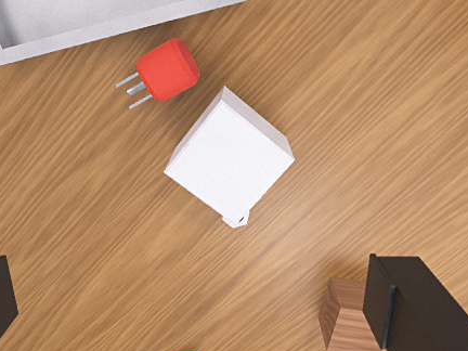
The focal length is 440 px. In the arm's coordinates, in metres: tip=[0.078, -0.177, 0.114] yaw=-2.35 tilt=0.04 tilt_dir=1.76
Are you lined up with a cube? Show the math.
Cube: pixel (230, 156)
Going straight down, the gripper lands at: (215, 151)
Error right in the picture: about 0.007 m
Error up in the picture: about -0.003 m
Picture right, in the arm's axes = (cos(yaw), sin(yaw)) = (cos(-2.35), sin(-2.35)) = (-0.703, -0.711)
Picture up, in the arm's axes = (-sin(yaw), cos(yaw)) = (0.711, -0.703)
Move = error right * picture right + error up * picture up = 0.007 * (-0.703, -0.711) + (-0.003) * (0.711, -0.703) = (-0.007, -0.003) m
Goal = tip + move = (0.078, -0.177) + (-0.007, -0.003) = (0.071, -0.180) m
Distance to move = sqrt((-0.007)^2 + (-0.003)^2) = 0.008 m
Lined up (within 0.02 m)? 0.008 < 0.02, so yes
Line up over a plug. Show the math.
Plug: pixel (164, 72)
Going straight down, the gripper lands at: (215, 151)
Error right in the picture: about -0.025 m
Error up in the picture: about 0.037 m
Picture right, in the arm's axes = (cos(yaw), sin(yaw)) = (cos(-2.35), sin(-2.35)) = (-0.703, -0.711)
Picture up, in the arm's axes = (-sin(yaw), cos(yaw)) = (0.711, -0.703)
Move = error right * picture right + error up * picture up = -0.025 * (-0.703, -0.711) + 0.037 * (0.711, -0.703) = (0.044, -0.008) m
Goal = tip + move = (0.078, -0.177) + (0.044, -0.008) = (0.122, -0.185) m
Distance to move = sqrt(0.044^2 + (-0.008)^2) = 0.045 m
Lined up to begin with (within 0.02 m)? 0.045 >= 0.02, so no
